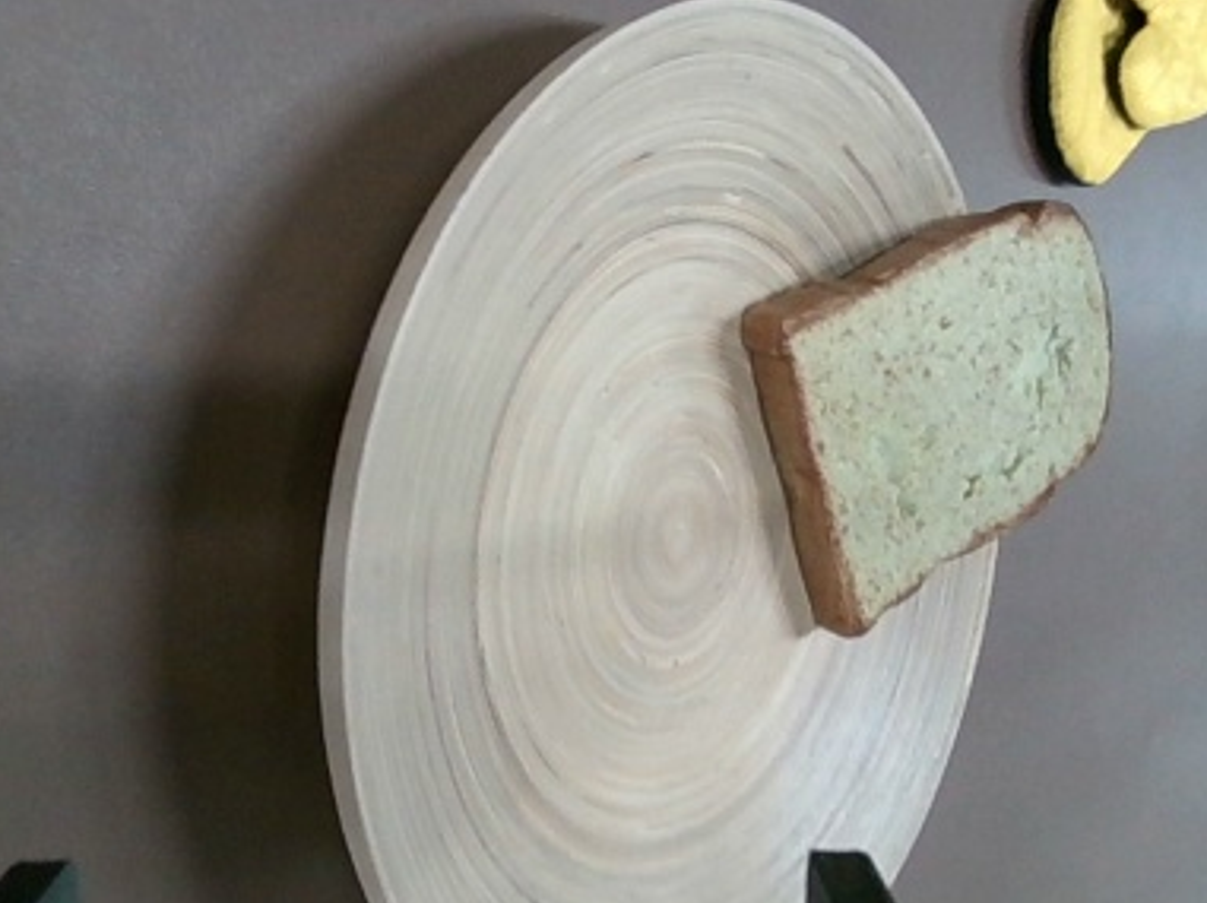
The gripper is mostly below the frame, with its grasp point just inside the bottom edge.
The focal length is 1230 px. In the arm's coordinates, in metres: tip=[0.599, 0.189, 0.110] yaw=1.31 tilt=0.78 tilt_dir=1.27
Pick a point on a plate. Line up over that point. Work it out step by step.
Plate: pixel (597, 727)
Going straight down, the gripper lands at: (70, 686)
Offset right in the picture ≈ 0.146 m
Offset up in the picture ≈ -0.047 m
Picture right, in the arm's axes = (cos(yaw), sin(yaw)) = (cos(1.31), sin(1.31)) = (0.258, 0.966)
Picture up, in the arm's axes = (-sin(yaw), cos(yaw)) = (-0.966, 0.258)
Move = offset right · picture right + offset up · picture up = 0.146 · (0.258, 0.966) + (-0.047) · (-0.966, 0.258) = (0.083, 0.129) m
Goal = tip + move = (0.599, 0.189) + (0.083, 0.129) = (0.682, 0.318) m
Length of the move = √(0.083² + 0.129²) = 0.153 m
Lined up before the move (within 0.02 m)? 0.153 ≥ 0.02, so no
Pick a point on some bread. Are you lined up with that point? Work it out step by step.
Bread: pixel (936, 378)
Going straight down, the gripper lands at: (70, 686)
Offset right in the picture ≈ 0.277 m
Offset up in the picture ≈ 0.044 m
Picture right, in the arm's axes = (cos(yaw), sin(yaw)) = (cos(1.31), sin(1.31)) = (0.258, 0.966)
Picture up, in the arm's axes = (-sin(yaw), cos(yaw)) = (-0.966, 0.258)
Move = offset right · picture right + offset up · picture up = 0.277 · (0.258, 0.966) + 0.044 · (-0.966, 0.258) = (0.029, 0.279) m
Goal = tip + move = (0.599, 0.189) + (0.029, 0.279) = (0.628, 0.468) m
Length of the move = √(0.029² + 0.279²) = 0.281 m
Lined up (within 0.02 m)? 0.281 ≥ 0.02, so no
